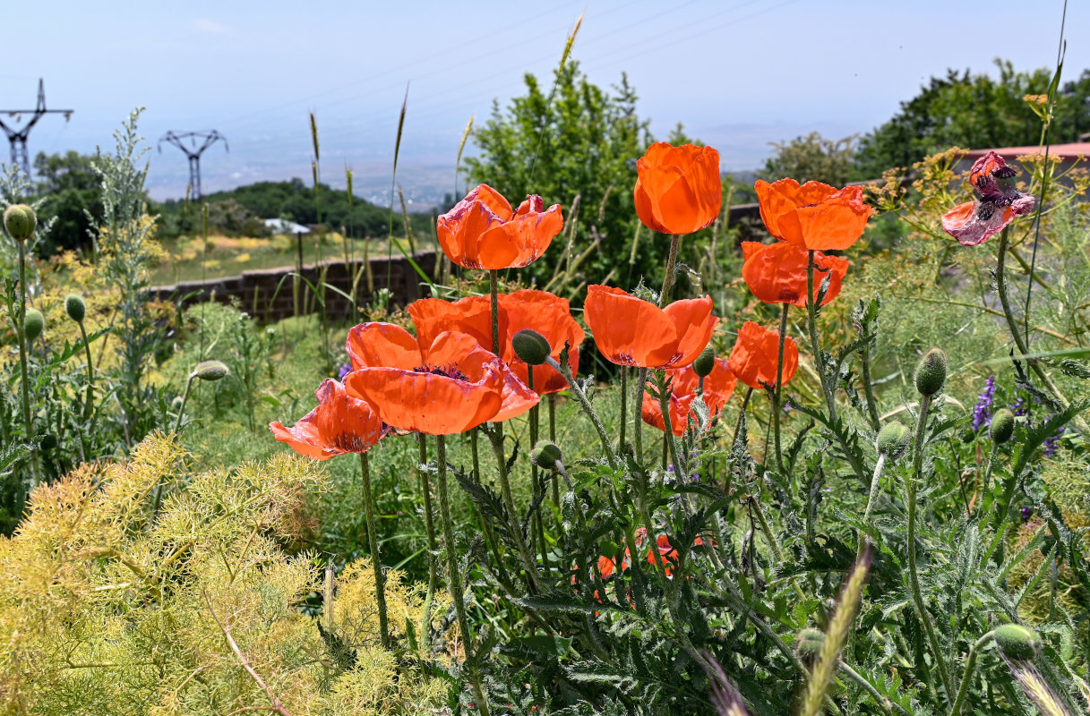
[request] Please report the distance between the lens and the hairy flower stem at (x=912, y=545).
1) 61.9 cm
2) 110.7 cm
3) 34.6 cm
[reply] 1
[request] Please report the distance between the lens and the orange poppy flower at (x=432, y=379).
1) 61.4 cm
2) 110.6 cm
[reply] 1
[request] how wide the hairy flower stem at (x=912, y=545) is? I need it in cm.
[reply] 0.4 cm.
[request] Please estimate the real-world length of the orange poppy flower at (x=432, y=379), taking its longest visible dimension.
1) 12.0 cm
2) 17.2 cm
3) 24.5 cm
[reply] 1
